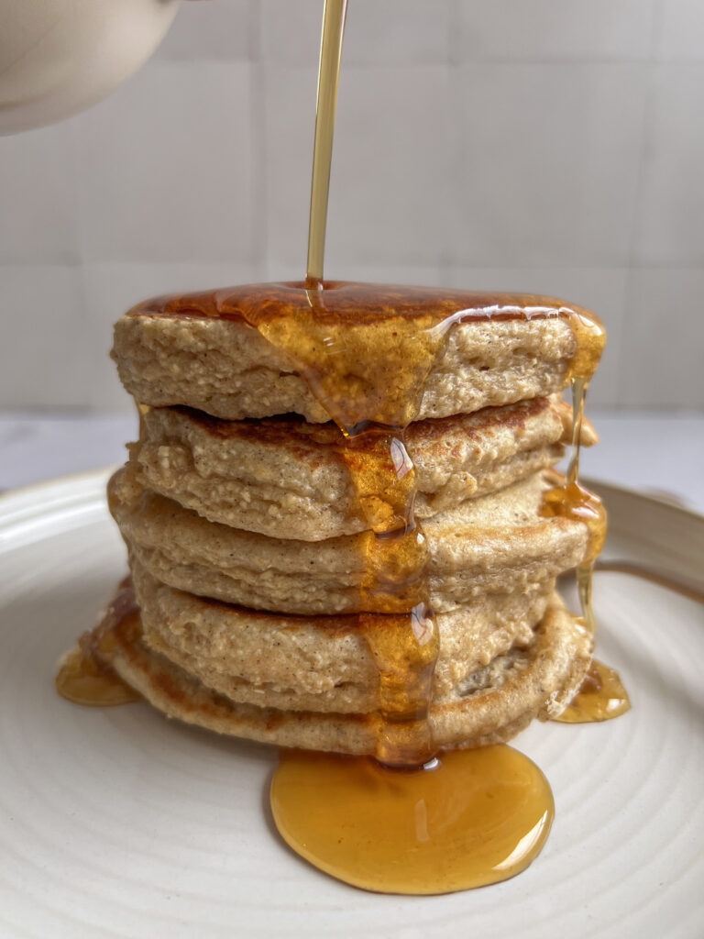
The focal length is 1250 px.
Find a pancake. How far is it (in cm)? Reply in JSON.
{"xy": [357, 733], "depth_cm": 24.5}
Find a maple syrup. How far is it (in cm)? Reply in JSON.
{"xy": [415, 819], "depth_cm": 23.2}
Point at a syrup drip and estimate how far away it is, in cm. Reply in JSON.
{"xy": [590, 513], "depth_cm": 27.0}
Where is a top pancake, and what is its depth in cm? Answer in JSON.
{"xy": [349, 348], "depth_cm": 22.5}
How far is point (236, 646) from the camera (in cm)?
24.1
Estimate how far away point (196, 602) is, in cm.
24.9
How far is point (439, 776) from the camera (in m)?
0.242
